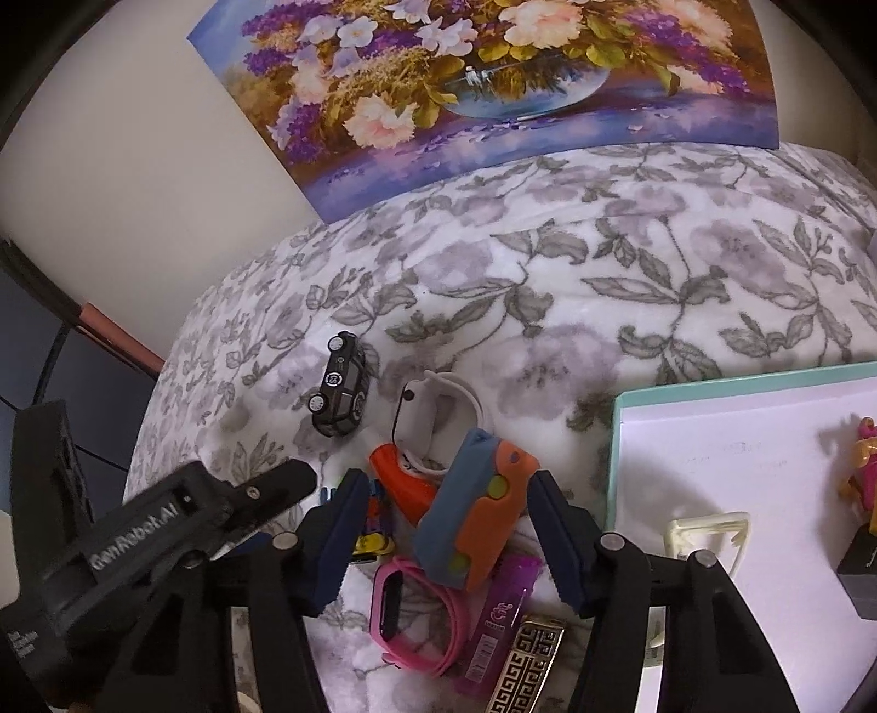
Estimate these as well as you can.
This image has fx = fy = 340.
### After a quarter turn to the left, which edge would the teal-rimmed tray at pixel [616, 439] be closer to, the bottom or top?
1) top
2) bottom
1) top

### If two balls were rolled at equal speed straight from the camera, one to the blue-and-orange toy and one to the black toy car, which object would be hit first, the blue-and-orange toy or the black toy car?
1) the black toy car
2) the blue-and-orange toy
2) the blue-and-orange toy

